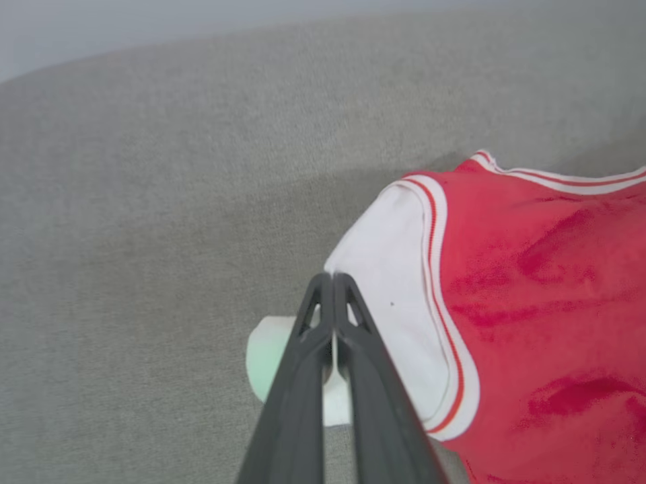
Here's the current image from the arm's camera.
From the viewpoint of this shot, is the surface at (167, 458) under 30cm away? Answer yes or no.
yes
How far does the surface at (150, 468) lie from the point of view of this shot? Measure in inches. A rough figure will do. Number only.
9
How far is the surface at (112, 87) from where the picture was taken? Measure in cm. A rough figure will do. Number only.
30
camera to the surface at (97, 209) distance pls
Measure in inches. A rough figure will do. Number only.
10
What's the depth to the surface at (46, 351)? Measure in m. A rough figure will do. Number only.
0.24
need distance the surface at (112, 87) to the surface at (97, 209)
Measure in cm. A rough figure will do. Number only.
12
